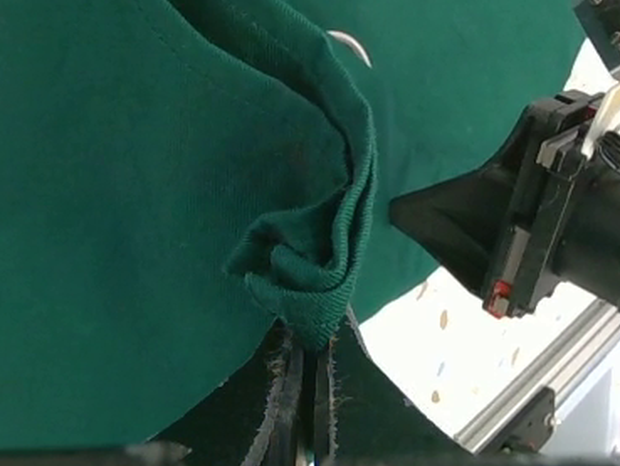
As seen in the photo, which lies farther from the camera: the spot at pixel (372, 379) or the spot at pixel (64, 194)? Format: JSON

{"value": "spot at pixel (64, 194)"}

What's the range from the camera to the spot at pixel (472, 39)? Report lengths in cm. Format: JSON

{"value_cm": 44}

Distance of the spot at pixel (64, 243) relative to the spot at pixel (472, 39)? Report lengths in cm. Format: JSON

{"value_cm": 31}

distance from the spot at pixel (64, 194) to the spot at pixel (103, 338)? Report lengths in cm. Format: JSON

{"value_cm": 6}

